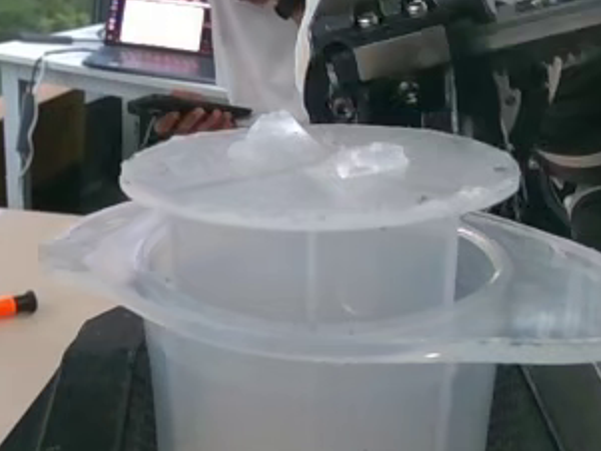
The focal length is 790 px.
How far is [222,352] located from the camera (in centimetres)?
7.3

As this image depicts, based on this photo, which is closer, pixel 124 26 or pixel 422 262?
pixel 422 262

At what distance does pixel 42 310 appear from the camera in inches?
20.68

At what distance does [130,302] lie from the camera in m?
0.074

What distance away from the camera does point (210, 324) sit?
7.2 centimetres

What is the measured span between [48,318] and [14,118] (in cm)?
78.4

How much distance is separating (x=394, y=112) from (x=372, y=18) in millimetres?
23

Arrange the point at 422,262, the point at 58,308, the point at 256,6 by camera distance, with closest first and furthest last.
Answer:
1. the point at 422,262
2. the point at 58,308
3. the point at 256,6

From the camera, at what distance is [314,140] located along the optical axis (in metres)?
0.083

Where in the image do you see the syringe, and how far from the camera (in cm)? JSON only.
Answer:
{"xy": [320, 394], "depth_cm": 7.2}

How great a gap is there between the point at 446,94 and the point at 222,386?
112mm

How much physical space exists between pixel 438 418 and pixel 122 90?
1.131m

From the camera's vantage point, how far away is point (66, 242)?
84 mm

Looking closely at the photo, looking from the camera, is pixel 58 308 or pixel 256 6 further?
pixel 256 6

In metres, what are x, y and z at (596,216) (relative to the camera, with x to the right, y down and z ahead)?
(0.119, -0.003, 0.337)

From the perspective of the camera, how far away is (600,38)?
6.25 inches

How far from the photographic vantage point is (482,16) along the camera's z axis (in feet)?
0.545

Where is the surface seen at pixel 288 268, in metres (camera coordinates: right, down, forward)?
(-0.001, 0.004, 0.072)
